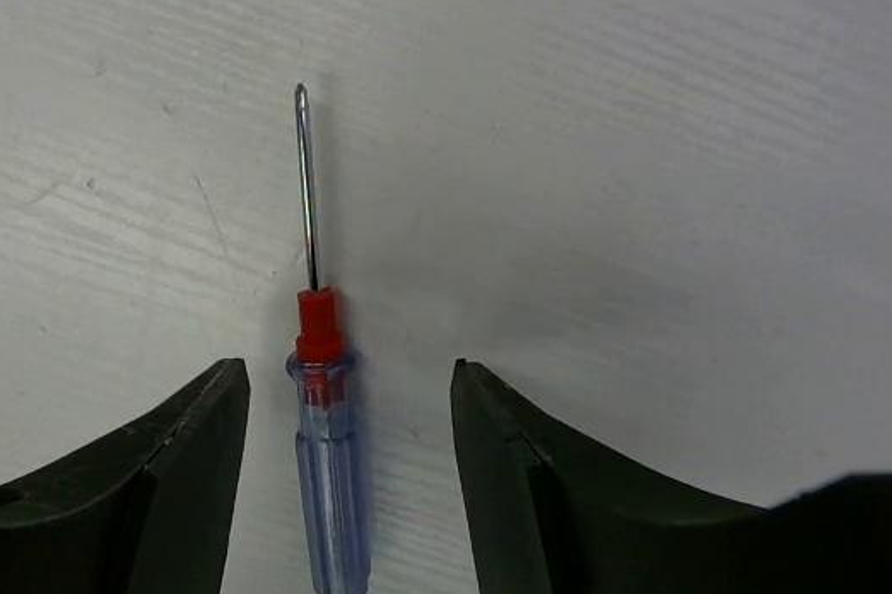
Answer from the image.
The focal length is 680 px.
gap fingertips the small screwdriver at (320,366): 0.9 centimetres
